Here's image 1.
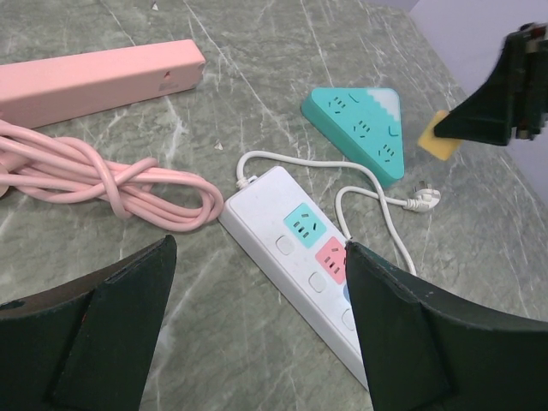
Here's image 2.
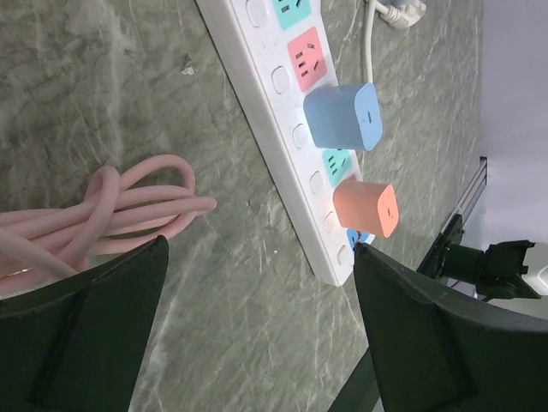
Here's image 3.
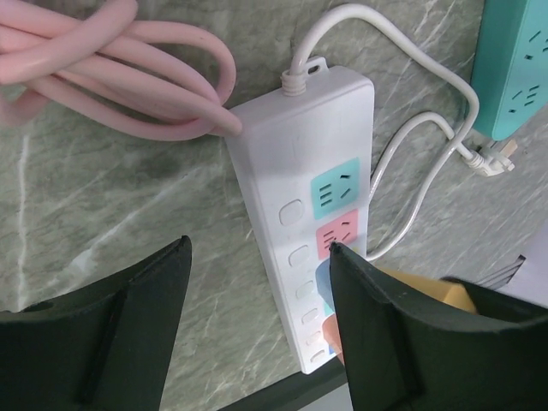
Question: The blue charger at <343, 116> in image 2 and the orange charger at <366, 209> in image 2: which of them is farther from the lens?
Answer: The orange charger.

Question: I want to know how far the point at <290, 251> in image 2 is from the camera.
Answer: Around 30.3 cm.

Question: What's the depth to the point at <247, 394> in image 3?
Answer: Around 38.5 cm.

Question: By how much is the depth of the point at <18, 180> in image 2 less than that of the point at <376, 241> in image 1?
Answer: 22.7 cm.

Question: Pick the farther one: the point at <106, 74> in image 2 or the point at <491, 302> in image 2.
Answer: The point at <491, 302> in image 2.

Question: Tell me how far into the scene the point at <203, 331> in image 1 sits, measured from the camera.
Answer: Around 25.4 cm.

